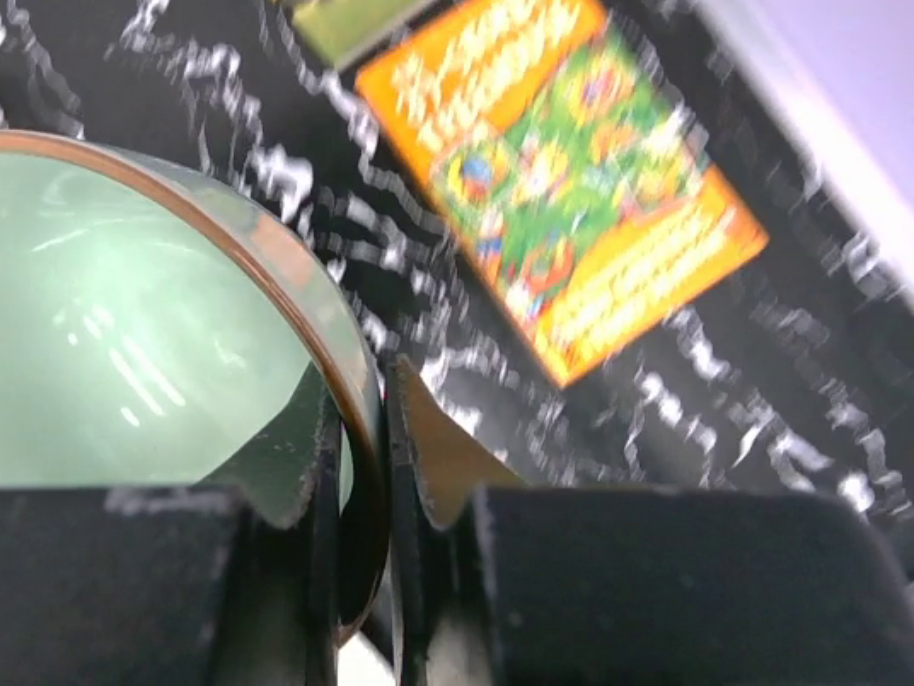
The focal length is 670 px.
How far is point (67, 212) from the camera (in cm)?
15.3
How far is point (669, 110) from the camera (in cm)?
36.5
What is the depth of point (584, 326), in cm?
34.8
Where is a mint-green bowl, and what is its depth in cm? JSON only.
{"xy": [70, 314], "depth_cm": 16.9}
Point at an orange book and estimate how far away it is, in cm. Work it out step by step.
Pixel: (578, 191)
Endpoints: (457, 7), (665, 315)
Size in pixels = √((665 - 457)² + (315 - 7)²) = 372 px
Real size ≈ 19.8 cm
Distance from the camera = focal length · real size / size in pixels = 670 · 19.8 / 372 = 35.7 cm
